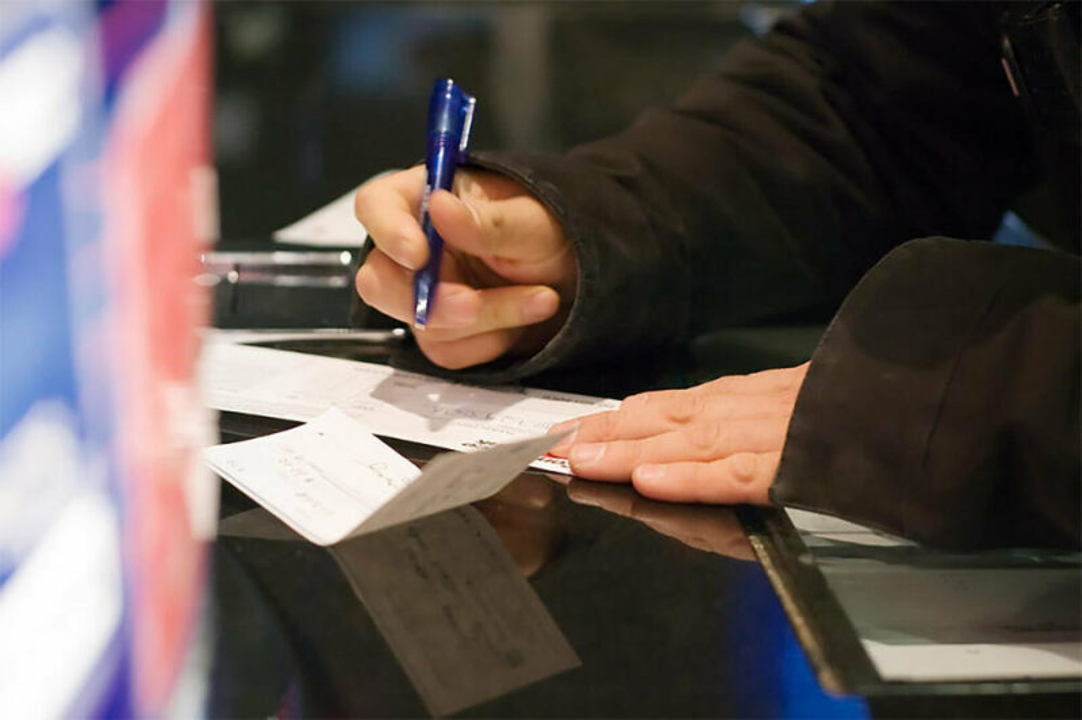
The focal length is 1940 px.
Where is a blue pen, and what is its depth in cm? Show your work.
Position in the image: (441, 179)
Opposite edges: (419, 325), (452, 81)
Apparent size = √((452 − 419)² + (325 − 81)²) = 246 px
True size ≈ 11.6 cm
Depth = focal length × true size / apparent size = 1940 × 11.6 / 246 = 91.5 cm
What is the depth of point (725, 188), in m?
1.00
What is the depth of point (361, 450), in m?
0.82
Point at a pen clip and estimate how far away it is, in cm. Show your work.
Position in the image: (467, 129)
Opposite edges: (461, 161), (471, 95)
Apparent size = √((471 − 461)² + (161 − 95)²) = 67 px
True size ≈ 3.2 cm
Depth = focal length × true size / apparent size = 1940 × 3.2 / 67 = 92.7 cm
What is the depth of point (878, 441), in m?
0.74
